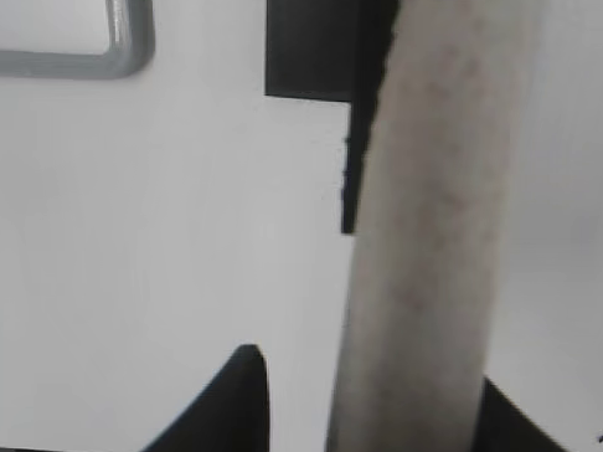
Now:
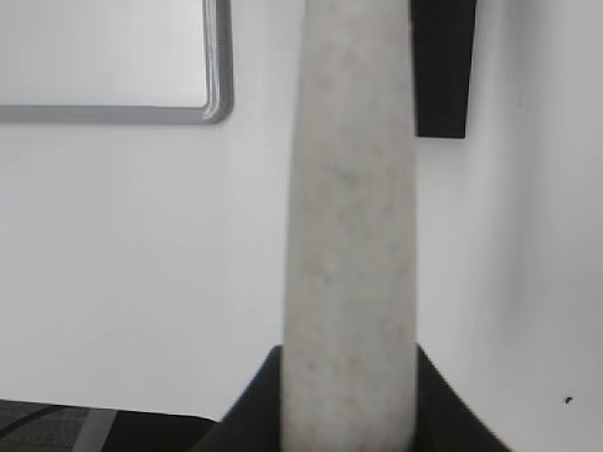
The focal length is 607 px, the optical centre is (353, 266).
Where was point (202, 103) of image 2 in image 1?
[103, 50]
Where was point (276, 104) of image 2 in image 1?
[219, 48]
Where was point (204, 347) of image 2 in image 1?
[134, 374]
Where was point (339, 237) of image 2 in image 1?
moved
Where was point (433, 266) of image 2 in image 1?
hidden
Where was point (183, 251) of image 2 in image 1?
[92, 256]
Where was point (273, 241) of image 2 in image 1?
[223, 245]
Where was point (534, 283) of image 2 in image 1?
[580, 303]
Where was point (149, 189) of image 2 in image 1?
[32, 170]
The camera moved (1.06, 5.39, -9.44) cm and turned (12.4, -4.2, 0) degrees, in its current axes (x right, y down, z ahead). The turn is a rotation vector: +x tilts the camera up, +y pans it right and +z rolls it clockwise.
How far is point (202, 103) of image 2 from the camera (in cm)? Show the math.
Match in image 1: (103, 50)
Lens distortion: small
With the camera's turn undone = (103, 50) rotated by (-12.4, 4.2, 0) degrees = (165, 193)
Disparity in y = 193 - 103 = 90 px
Pixels from centre = 193 - 266 = -73 px
Depth = (focal length * move down - pixels from centre * move ahead) / disparity = (607 * 5.39 - (-73) * (-9.44)) / 90 = (3271.73 - 689.12) / 90 = 2582.61 / 90 = 28.7 cm
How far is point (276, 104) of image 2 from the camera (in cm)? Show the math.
Match in image 1: (219, 48)
Lens distortion: small
With the camera's turn undone = (219, 48) rotated by (-12.4, 4.2, 0) degrees = (271, 190)
Disparity in y = 190 - 104 = 86 px
Pixels from centre = 190 - 266 = -76 px
Depth = (focal length * move down - pixels from centre * move ahead) / disparity = (607 * 5.39 - (-76) * (-9.44)) / 86 = (3271.73 - 717.44) / 86 = 2554.29 / 86 = 29.7 cm
